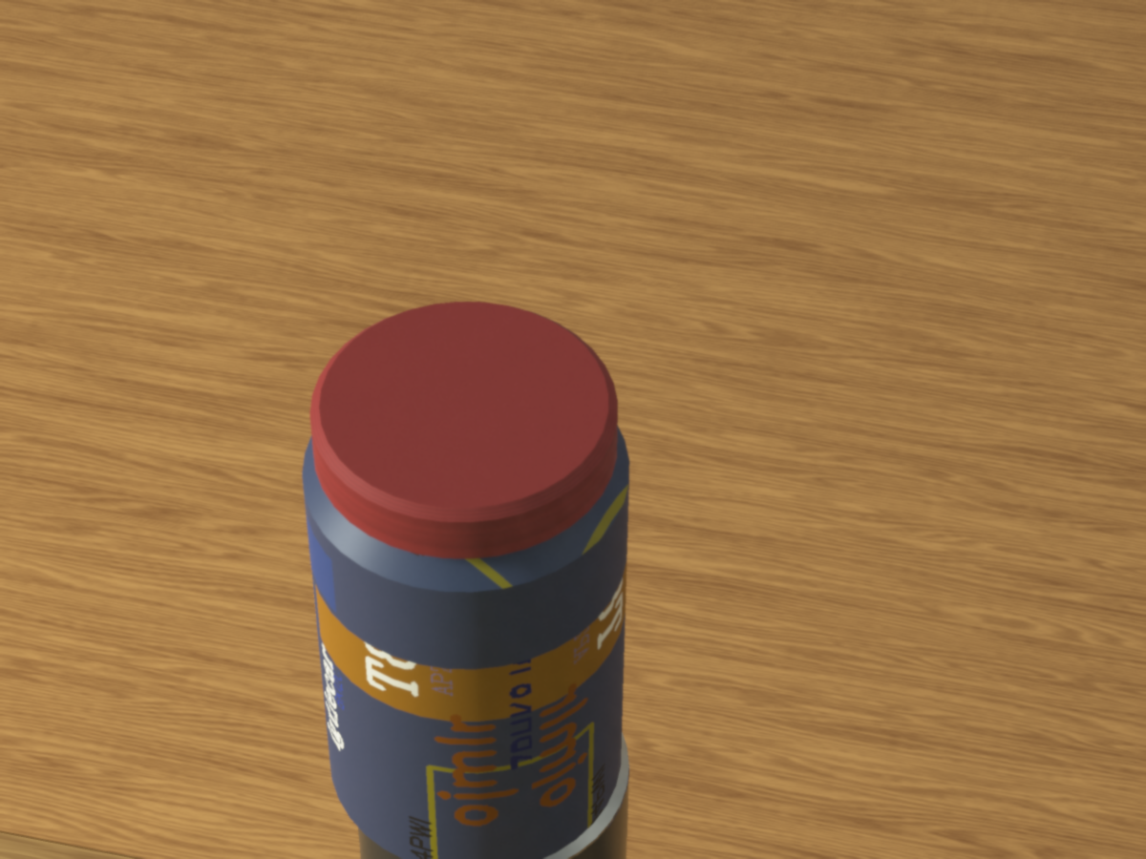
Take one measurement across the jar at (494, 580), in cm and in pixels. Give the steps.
True size ≈ 6.7 cm
Edge pixels: (312, 580), (626, 580)
Size in the image = 626 − 312 = 314 px
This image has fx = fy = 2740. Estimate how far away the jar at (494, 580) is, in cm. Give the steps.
Distance = focal length × true size ÷ size in the image = 2740 × 6.7 ÷ 314 = 58.5 cm
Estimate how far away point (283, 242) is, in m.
2.051
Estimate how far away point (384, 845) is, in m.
0.627
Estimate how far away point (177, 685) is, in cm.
175.9
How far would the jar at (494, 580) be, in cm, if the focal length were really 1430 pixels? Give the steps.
Distance = focal length × true size ÷ size in the image = 1430 × 6.7 ÷ 314 = 30.5 cm
